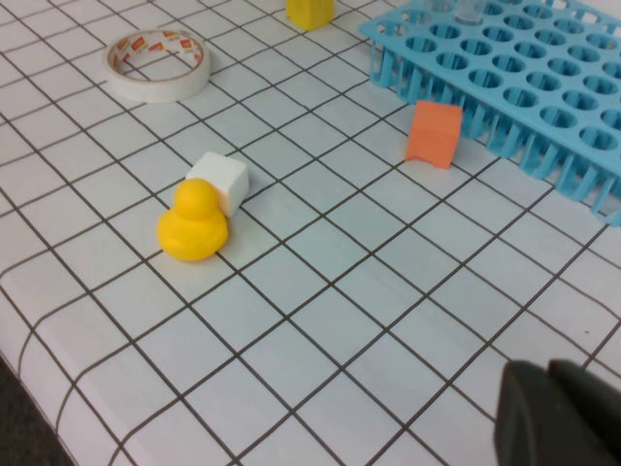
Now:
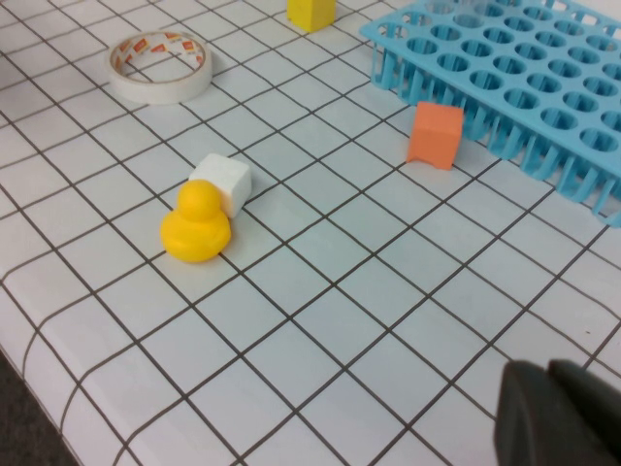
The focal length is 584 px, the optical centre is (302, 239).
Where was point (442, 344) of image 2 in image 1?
[440, 343]
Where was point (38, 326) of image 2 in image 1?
[33, 326]
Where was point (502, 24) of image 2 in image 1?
[501, 23]
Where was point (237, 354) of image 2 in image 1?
[233, 354]
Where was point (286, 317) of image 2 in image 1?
[283, 317]
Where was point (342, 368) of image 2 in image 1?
[339, 368]
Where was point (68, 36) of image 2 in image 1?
[66, 34]
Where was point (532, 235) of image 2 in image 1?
[531, 234]
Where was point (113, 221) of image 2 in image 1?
[109, 220]
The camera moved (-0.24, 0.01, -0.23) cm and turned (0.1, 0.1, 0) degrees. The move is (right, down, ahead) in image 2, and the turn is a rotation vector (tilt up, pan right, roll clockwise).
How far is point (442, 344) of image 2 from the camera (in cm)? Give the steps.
Match in image 1: (440, 343)
Lens distortion: small
Without the rotation = (440, 343) rotated by (-0.1, -0.1, 0) degrees = (439, 344)
Parallax in x = 439 − 442 = -3 px, too small to triangulate
Depth by eye ≈ 35.7 cm
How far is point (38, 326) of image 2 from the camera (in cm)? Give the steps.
Match in image 1: (33, 326)
Lens distortion: small
Without the rotation = (33, 326) rotated by (-0.1, -0.1, 0) degrees = (32, 327)
Parallax in x = 32 − 38 = -6 px, too small to triangulate
Depth by eye ≈ 36.2 cm
